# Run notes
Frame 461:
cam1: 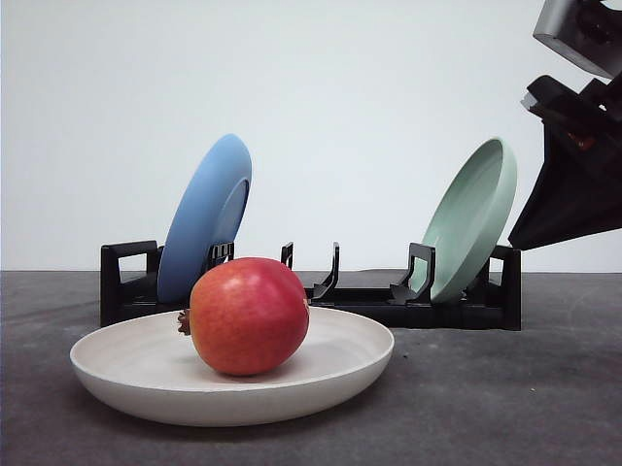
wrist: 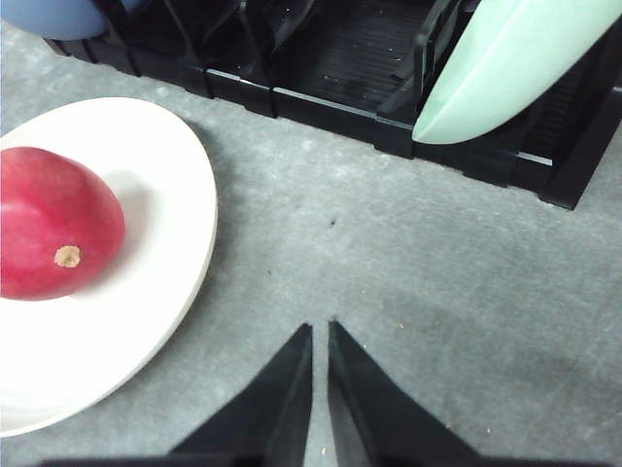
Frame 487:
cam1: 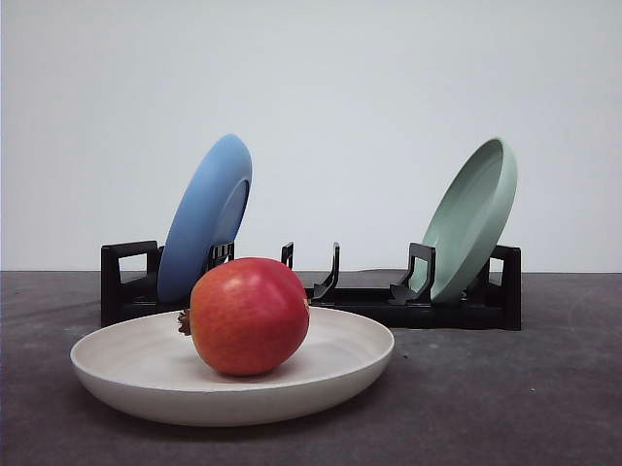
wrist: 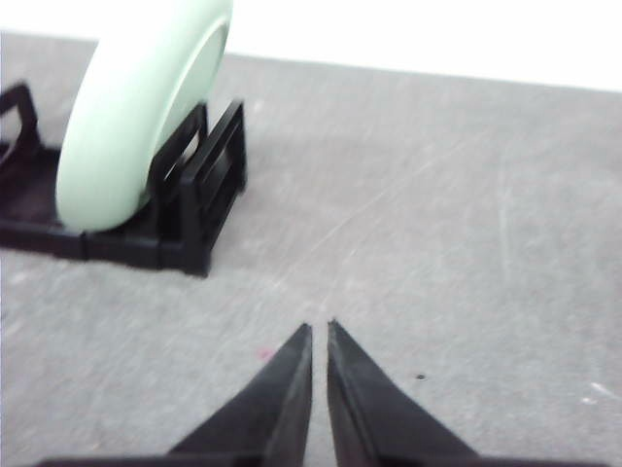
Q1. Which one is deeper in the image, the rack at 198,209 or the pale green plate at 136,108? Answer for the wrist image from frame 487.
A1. rack

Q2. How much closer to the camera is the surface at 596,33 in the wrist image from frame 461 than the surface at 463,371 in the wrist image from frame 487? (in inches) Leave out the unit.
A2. 5.3

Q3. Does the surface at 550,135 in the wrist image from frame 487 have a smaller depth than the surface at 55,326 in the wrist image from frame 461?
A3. no

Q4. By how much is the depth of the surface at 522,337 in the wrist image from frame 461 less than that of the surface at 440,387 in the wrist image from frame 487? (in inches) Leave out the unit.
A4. 2.1

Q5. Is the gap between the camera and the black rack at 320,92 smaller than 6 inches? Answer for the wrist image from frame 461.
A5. no

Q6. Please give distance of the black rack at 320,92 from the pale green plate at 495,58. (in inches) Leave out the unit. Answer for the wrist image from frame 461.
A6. 6.4

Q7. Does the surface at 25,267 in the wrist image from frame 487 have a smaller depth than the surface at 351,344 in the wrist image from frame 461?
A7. no

